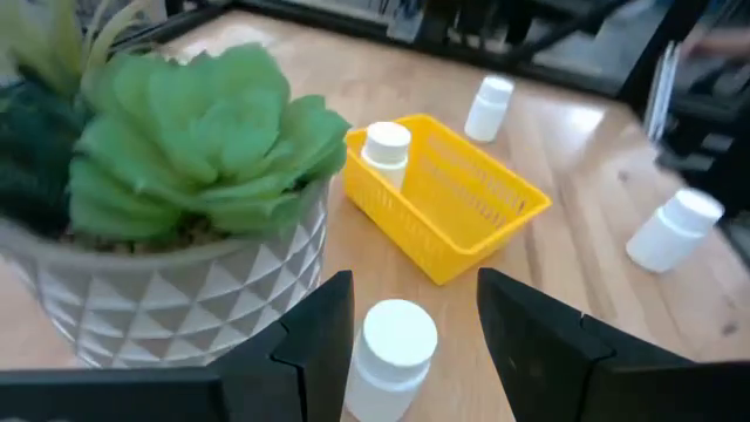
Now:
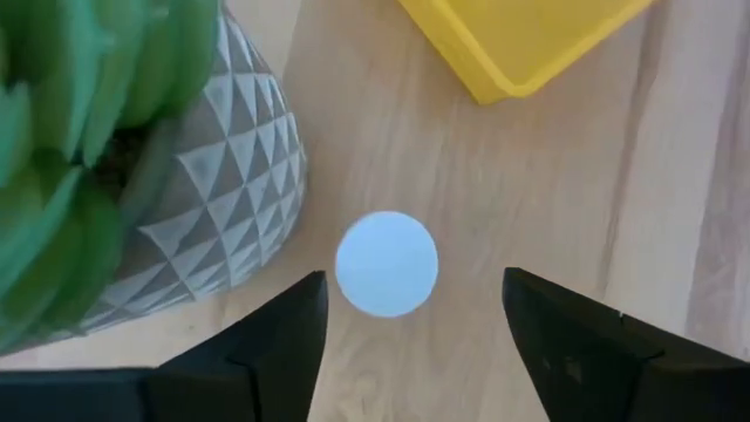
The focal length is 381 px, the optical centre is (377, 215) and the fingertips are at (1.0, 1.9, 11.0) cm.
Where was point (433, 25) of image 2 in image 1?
[402, 233]
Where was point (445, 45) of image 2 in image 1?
[412, 244]
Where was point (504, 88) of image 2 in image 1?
[458, 250]
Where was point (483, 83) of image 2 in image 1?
[441, 261]
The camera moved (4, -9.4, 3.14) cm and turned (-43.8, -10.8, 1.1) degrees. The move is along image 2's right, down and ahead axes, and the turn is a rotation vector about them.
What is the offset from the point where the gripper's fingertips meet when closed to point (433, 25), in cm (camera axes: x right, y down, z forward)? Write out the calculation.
Match in image 1: (402, 233)
Lens distortion: small
With the camera's turn undone = (402, 233) rotated by (43.8, 10.8, -1.1) degrees = (498, -127)
Shift in y = -127 − 25 = -152 px
Pixels from centre = -127 − 215 = -342 px
Depth = (focal length × move down − pixels from centre × move ahead) ÷ shift = (381 × (-9.4) − (-342) × 3.14) ÷ (-152) = (-3581.4 − (-1073.88)) ÷ (-152) = -2507.52 ÷ (-152) = 16.5 cm
Right of the camera = (x − centre x) × depth ÷ focal length = (433 − 377) × 16.5 ÷ 381 = 2.4 cm
Down from the camera = (y − centre y) × depth ÷ focal length = (25 − 215) × 16.5 ÷ 381 = -8.2 cm
Offset = (right, down, depth) − fingertips = (2.4, -8.2, 16.5) − (1.0, 1.9, 11.0) = (1.4, -10.1, 5.5) cm
Between the fingers? no
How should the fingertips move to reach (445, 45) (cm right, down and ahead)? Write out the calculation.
Match in image 1: (412, 244)
Lens distortion: small
With the camera's turn undone = (412, 244) rotated by (43.8, 10.8, -1.1) degrees = (510, -109)
Shift in y = -109 − 45 = -154 px
Pixels from centre = -109 − 215 = -324 px
Depth = (focal length × move down − pixels from centre × move ahead) ÷ shift = (381 × (-9.4) − (-324) × 3.14) ÷ (-154) = (-3581.4 − (-1017.36)) ÷ (-154) = -2564.04 ÷ (-154) = 16.6 cm
Right of the camera = (x − centre x) × depth ÷ focal length = (445 − 377) × 16.6 ÷ 381 = 3.0 cm
Down from the camera = (y − centre y) × depth ÷ focal length = (45 − 215) × 16.6 ÷ 381 = -7.4 cm
Offset = (right, down, depth) − fingertips = (3.0, -7.4, 16.6) − (1.0, 1.9, 11.0) = (2.0, -9.3, 5.6) cm
Between the fingers? no
